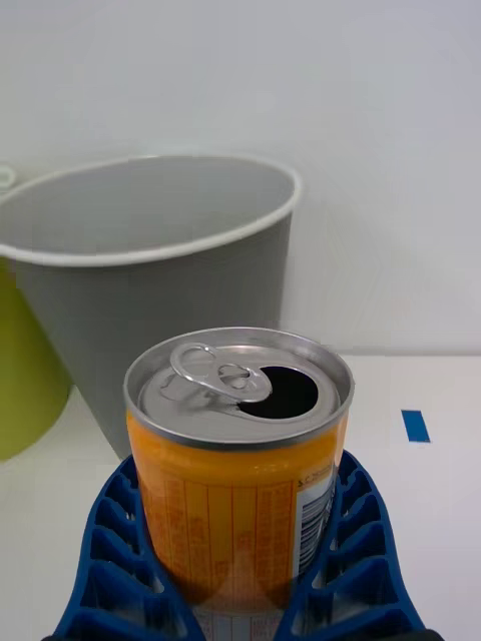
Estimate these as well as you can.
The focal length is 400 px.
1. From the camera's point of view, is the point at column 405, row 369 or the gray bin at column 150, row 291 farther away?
point at column 405, row 369
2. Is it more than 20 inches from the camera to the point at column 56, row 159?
No.
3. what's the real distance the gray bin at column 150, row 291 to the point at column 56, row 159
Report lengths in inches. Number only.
9.5
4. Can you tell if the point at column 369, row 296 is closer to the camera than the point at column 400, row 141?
No.
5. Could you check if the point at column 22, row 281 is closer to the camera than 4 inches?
No.
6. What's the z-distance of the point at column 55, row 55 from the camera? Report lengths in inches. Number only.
12.2
